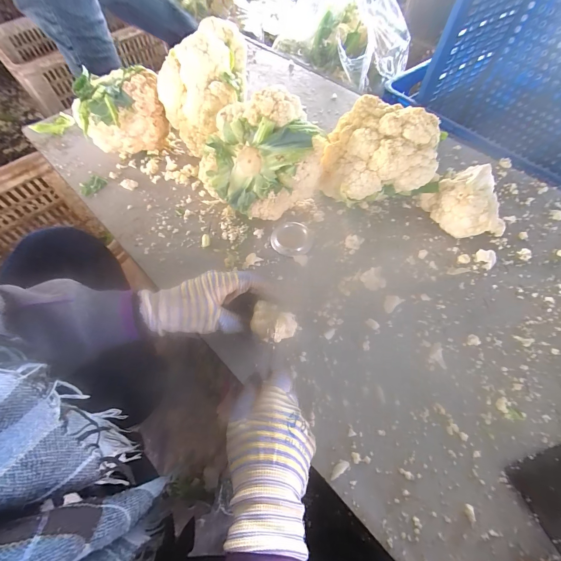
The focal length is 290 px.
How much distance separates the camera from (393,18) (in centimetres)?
83.8

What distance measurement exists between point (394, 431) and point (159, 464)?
462 mm

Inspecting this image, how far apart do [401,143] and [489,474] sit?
0.373 m

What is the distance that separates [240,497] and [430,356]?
25.6 centimetres

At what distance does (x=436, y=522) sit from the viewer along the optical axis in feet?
0.882

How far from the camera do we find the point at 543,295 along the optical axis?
1.266ft

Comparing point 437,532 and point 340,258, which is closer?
point 437,532

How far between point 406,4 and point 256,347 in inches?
83.64

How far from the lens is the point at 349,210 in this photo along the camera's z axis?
467 mm

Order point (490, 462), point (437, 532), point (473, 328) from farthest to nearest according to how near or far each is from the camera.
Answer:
point (473, 328) → point (490, 462) → point (437, 532)

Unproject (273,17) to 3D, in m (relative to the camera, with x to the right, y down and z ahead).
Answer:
(-0.036, -1.387, 1.517)

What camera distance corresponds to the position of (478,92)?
0.817 meters

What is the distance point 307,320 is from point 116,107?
0.428 metres

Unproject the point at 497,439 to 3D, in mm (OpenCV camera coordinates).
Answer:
(228, 167, 303)

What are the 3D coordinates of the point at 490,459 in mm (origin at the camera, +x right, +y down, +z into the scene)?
(214, 182, 293)

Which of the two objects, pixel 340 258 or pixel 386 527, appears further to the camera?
pixel 340 258

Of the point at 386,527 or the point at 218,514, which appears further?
the point at 218,514

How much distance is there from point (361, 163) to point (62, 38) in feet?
2.388

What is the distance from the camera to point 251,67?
2.327 feet

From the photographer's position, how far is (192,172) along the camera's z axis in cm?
50.5

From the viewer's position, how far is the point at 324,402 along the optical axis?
32.3cm

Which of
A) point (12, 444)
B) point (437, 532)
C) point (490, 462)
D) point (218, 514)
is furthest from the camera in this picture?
point (218, 514)

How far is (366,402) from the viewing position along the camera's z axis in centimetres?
32.2
